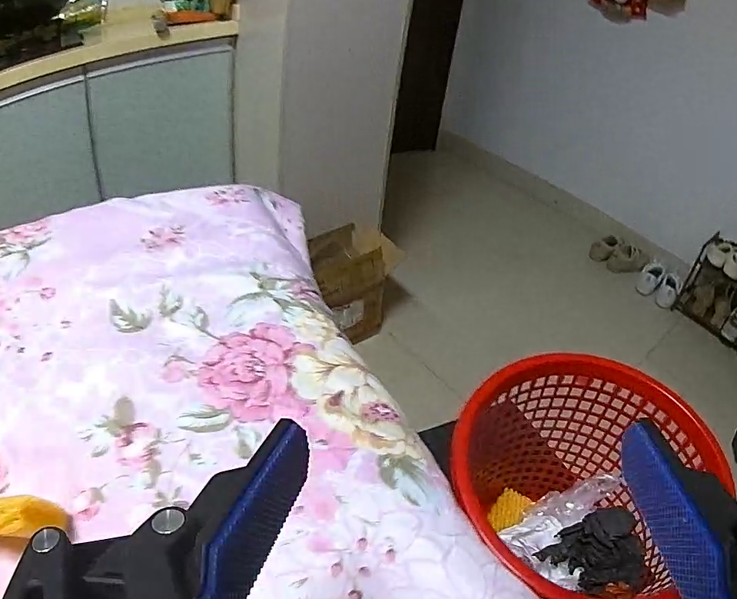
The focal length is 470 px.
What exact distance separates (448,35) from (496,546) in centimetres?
239.2

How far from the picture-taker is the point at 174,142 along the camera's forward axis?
3.586 feet

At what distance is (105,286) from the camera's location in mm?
340

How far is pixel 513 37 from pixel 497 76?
223mm

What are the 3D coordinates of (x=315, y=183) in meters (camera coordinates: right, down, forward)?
(-0.133, -0.276, 1.116)

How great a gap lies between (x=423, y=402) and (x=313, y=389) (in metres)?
0.900

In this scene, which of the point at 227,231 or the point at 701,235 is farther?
the point at 701,235

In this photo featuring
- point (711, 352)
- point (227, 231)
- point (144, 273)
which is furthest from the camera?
point (711, 352)

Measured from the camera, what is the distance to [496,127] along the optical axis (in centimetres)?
218.5

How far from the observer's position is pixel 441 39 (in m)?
2.091

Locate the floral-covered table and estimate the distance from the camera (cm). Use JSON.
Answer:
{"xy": [116, 331], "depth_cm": 30.5}

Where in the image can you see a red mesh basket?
[584, 377]

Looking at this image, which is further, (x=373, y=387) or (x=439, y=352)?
(x=439, y=352)

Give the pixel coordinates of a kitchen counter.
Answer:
[39, 62]

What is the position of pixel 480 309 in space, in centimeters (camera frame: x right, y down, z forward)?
(34.4, 3.1, 143.1)

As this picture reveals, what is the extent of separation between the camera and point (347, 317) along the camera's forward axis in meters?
1.216

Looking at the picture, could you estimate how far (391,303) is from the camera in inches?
56.27

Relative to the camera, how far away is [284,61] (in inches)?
34.60

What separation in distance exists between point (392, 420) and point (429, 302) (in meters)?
1.179

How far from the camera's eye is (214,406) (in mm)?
263
